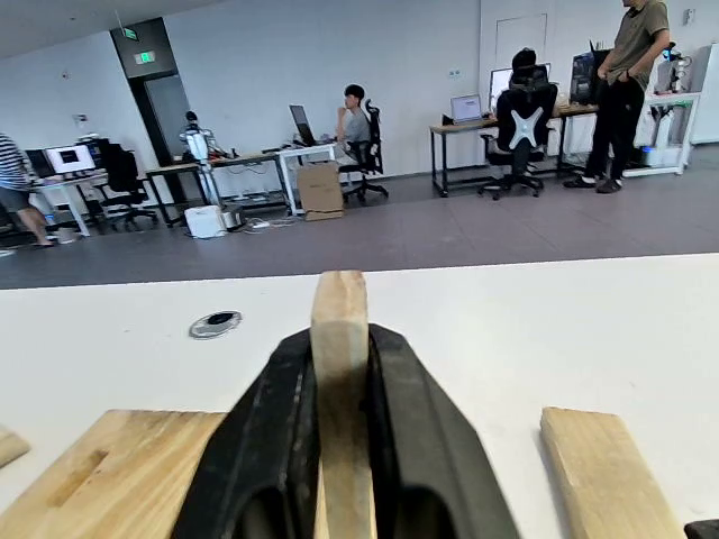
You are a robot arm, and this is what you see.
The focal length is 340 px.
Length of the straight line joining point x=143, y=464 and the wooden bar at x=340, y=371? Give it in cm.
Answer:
15.5 cm
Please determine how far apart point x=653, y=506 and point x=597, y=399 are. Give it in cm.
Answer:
8.6 cm
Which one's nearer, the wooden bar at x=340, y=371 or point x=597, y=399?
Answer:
The wooden bar at x=340, y=371
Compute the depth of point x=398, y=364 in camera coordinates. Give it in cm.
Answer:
7.2 cm
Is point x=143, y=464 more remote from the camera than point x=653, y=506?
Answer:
Yes
